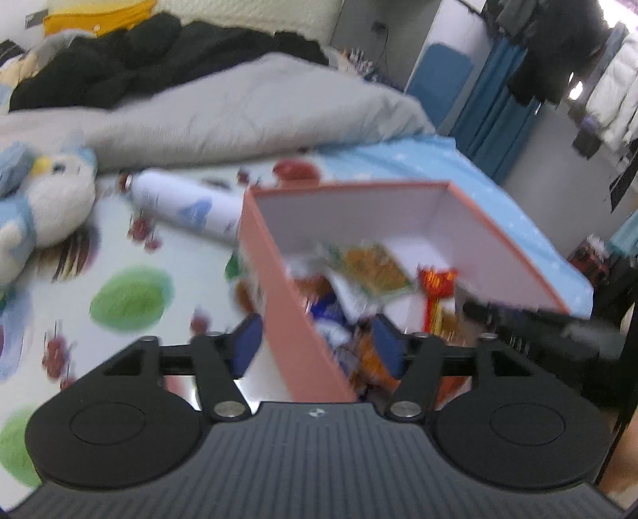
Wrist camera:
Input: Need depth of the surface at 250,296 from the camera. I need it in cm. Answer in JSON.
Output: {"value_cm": 33.2}
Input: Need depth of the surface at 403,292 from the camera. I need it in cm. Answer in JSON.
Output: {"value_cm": 39.6}
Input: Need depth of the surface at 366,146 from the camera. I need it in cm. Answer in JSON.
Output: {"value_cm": 70.2}
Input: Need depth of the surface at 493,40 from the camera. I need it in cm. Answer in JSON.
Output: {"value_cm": 156.9}
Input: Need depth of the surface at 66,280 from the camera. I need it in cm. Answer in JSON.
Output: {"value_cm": 26.6}
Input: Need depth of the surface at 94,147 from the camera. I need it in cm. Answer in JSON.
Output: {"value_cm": 35.3}
